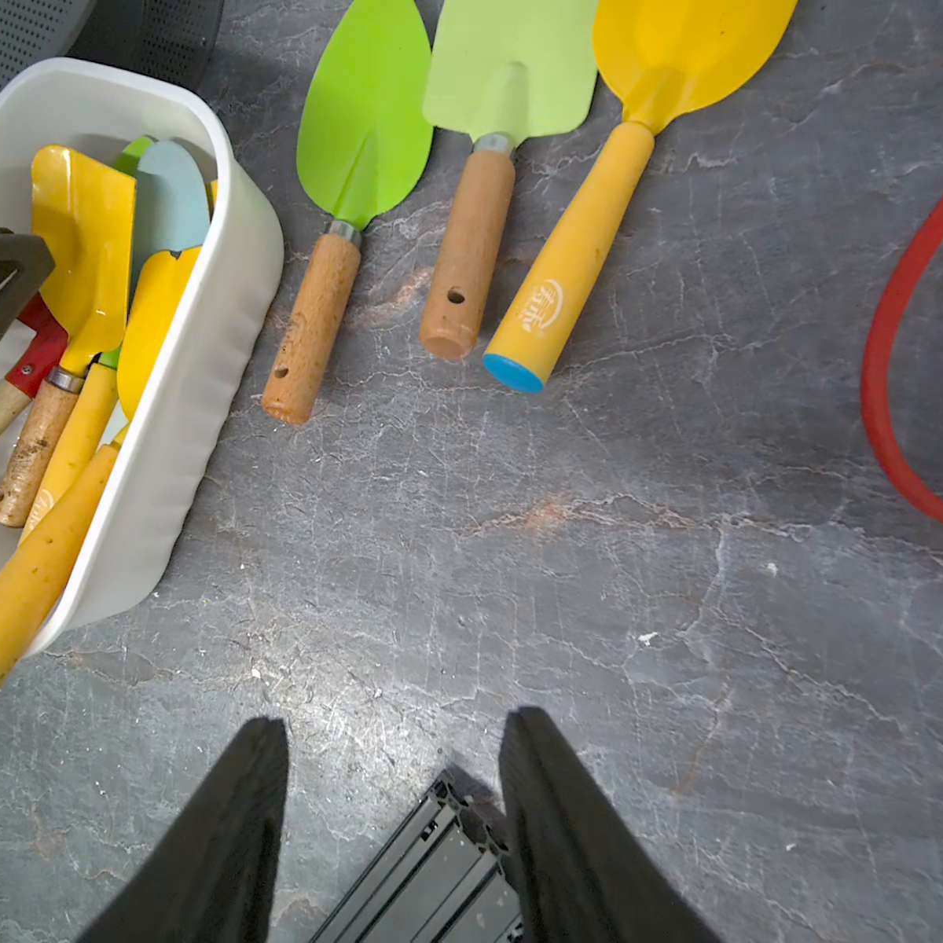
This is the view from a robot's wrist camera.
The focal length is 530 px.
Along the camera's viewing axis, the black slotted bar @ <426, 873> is two hundred two millimetres out.
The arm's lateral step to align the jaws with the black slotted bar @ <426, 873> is eleven millimetres to the right.
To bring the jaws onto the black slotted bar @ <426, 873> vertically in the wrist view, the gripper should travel one hundred thirty-five millimetres down.
